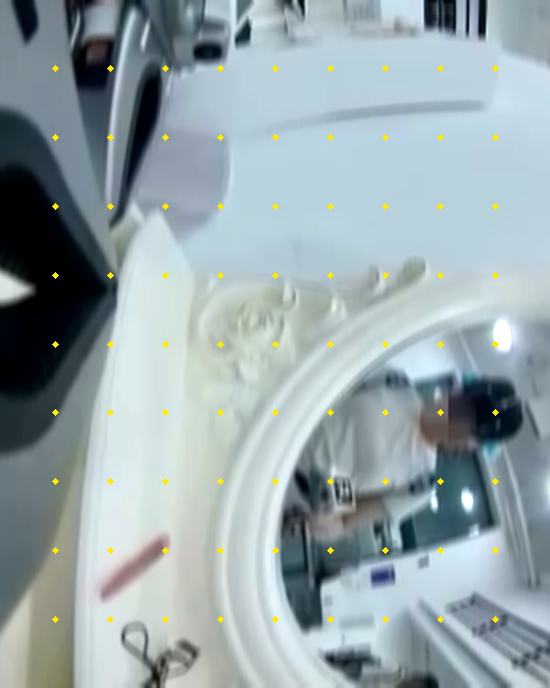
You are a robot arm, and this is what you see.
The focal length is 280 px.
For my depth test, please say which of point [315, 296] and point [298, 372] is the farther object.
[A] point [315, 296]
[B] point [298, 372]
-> [A]
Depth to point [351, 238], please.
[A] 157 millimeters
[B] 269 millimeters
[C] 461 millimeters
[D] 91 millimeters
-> [C]
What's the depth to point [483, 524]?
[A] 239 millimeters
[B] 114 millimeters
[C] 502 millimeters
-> [A]
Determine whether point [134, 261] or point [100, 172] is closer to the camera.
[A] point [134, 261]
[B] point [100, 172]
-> [B]
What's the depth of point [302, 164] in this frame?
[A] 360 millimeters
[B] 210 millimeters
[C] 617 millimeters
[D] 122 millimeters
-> [C]
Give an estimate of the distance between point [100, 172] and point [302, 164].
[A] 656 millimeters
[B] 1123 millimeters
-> [A]
